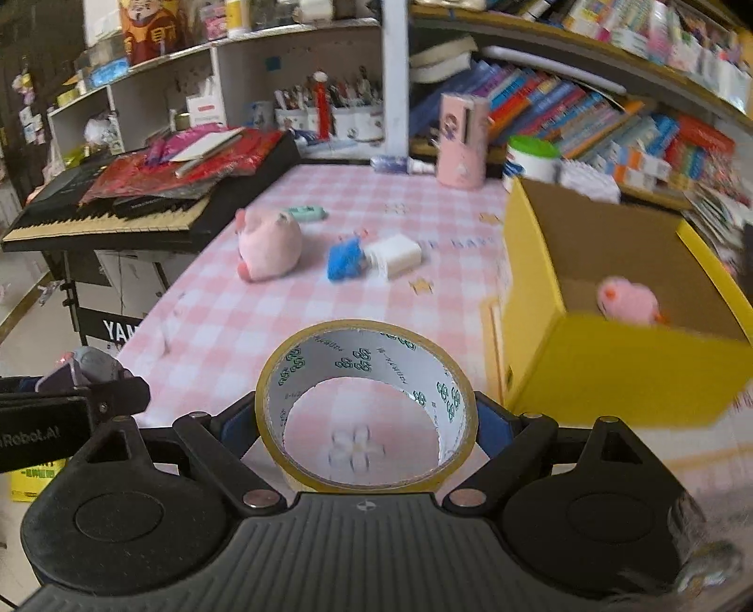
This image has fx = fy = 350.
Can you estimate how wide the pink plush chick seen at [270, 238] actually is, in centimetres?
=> 7.1 cm
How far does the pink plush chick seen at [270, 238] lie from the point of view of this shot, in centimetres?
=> 35.3 cm
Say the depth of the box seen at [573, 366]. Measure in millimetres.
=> 198 mm
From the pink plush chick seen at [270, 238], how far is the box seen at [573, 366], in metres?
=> 0.302 m
